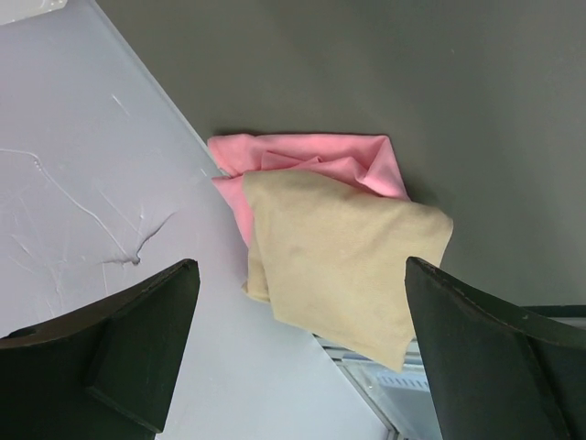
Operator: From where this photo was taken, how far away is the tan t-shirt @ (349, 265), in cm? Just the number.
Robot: 29.7
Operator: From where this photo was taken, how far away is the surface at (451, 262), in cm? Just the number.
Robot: 33.0
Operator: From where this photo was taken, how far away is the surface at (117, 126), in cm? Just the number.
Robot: 38.5
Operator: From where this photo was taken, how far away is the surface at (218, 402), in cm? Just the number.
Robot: 41.8
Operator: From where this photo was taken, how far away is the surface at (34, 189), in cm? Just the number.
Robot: 32.2
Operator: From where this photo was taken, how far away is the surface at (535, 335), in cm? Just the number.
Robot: 6.9
